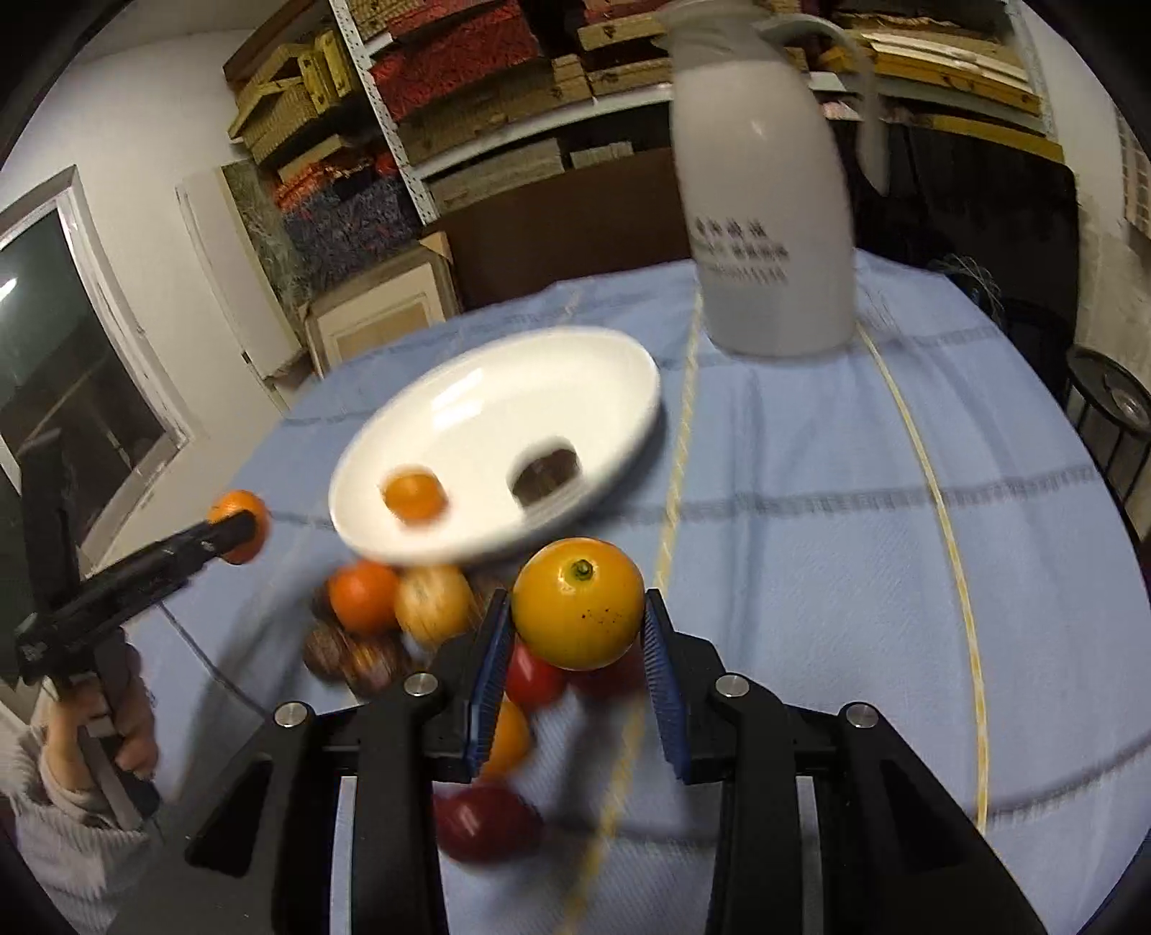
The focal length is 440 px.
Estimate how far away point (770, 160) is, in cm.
21.2
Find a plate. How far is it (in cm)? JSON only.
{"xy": [468, 403], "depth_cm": 38.6}
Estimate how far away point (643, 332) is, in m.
0.405
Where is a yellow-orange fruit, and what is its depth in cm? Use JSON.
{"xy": [580, 603], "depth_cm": 10.3}
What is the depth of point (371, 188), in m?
1.050
